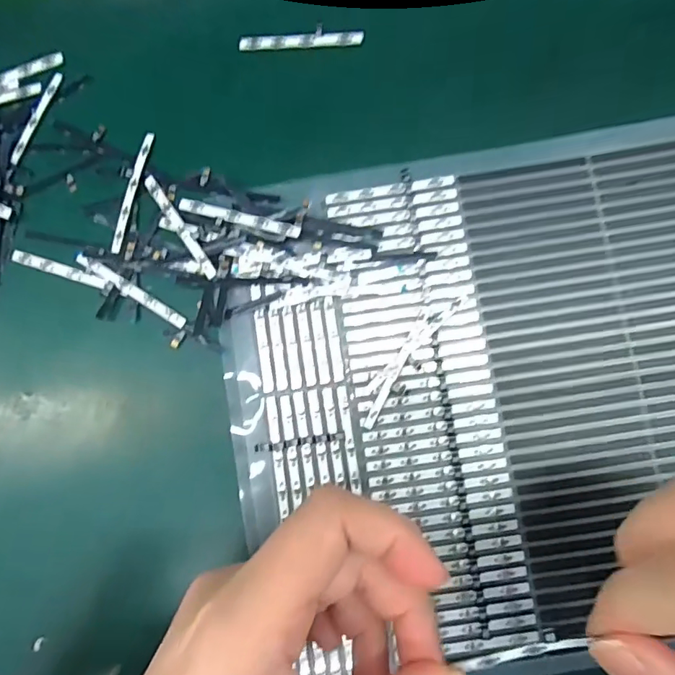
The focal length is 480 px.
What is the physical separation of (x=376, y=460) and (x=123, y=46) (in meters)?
0.234

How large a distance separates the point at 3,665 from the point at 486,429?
0.235 metres

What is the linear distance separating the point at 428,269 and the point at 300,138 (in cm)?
9.1

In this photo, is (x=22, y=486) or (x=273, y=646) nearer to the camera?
(x=273, y=646)

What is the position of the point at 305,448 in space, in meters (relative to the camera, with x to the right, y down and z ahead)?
(-0.014, 0.049, 0.213)

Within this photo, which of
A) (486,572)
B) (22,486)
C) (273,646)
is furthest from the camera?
(22,486)

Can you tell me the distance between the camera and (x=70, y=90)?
0.791ft

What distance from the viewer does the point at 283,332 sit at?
0.220 m

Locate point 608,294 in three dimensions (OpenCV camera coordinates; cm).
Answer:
(12.3, -1.9, 21.8)

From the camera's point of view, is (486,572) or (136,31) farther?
(136,31)

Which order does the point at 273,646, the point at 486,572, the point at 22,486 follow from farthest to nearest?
1. the point at 22,486
2. the point at 486,572
3. the point at 273,646

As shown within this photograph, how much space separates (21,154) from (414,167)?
189mm

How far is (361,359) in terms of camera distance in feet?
0.712

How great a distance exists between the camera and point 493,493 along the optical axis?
8.12 inches

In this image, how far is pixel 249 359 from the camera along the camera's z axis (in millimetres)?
219

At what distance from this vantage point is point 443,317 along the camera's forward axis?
0.215 m

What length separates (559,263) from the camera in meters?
0.221

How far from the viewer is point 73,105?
0.240m

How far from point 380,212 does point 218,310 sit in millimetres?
87

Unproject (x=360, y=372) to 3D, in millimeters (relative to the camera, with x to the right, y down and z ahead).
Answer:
(10, 16, 216)

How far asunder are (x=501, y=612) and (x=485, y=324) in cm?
12.2

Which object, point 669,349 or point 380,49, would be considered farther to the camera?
point 380,49

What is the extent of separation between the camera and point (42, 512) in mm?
220
